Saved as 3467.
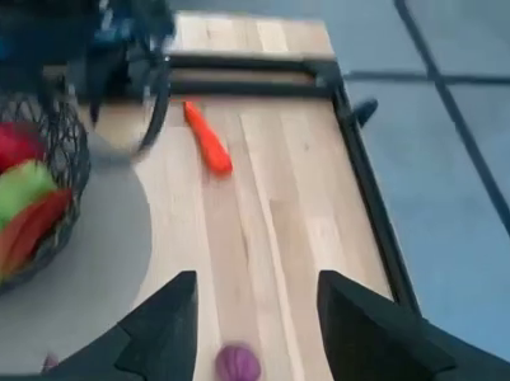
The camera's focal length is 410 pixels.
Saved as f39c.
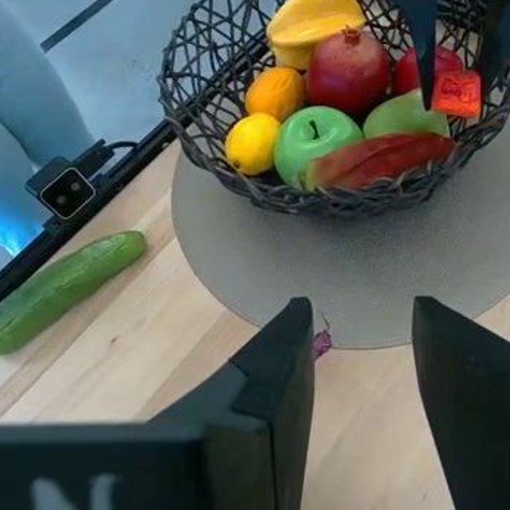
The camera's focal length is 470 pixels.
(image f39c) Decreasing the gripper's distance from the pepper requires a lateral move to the right.
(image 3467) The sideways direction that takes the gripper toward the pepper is left.
